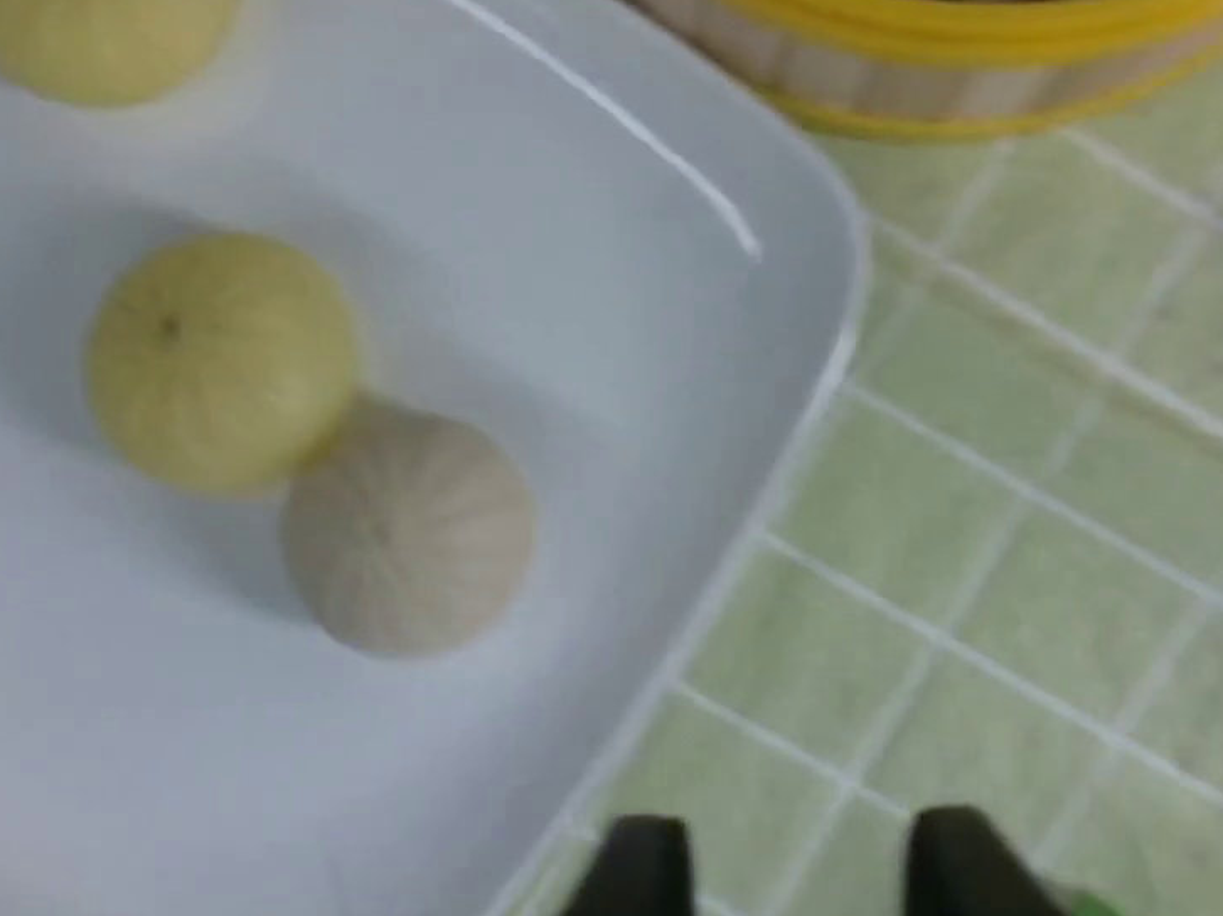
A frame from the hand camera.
1. I'd like the distance from the camera to the grey-beige bun.
Roughly 0.308 m
2. the grey-beige bun how wide
Roughly 0.053 m
